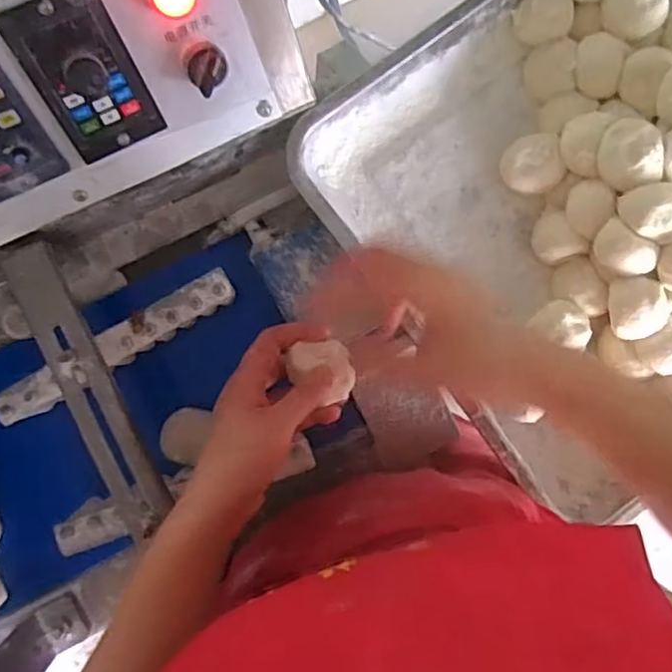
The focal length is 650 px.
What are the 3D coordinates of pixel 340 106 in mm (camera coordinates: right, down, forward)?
(3, -174, 483)

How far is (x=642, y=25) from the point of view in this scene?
0.481m

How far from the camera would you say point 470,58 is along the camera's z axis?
52.5cm

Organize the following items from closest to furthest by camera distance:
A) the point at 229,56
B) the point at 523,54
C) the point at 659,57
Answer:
the point at 229,56
the point at 659,57
the point at 523,54

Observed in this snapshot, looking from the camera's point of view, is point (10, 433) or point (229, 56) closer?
point (229, 56)

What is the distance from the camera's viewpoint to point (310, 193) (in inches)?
18.88

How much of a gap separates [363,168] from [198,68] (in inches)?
6.52

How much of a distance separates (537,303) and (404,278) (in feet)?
0.371

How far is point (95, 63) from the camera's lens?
1.264 ft

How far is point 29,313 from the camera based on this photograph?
465mm

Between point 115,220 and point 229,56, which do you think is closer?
point 229,56

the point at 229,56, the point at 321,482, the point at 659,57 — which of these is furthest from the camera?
the point at 321,482

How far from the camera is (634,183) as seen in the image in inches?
18.60

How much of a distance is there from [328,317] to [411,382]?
0.322 feet

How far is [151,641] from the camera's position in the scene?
0.362 metres

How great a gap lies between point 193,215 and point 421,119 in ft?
0.701

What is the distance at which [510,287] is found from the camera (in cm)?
53.9

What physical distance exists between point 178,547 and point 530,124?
16.33 inches

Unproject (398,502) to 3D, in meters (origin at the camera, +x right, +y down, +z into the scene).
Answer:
(0.042, 0.111, 0.450)

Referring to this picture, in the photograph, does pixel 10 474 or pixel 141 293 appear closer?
pixel 10 474

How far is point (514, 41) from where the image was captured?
52.6 centimetres

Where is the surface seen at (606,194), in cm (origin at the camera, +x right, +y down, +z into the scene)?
(20.6, -10.8, 48.8)

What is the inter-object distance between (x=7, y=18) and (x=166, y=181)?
0.161m
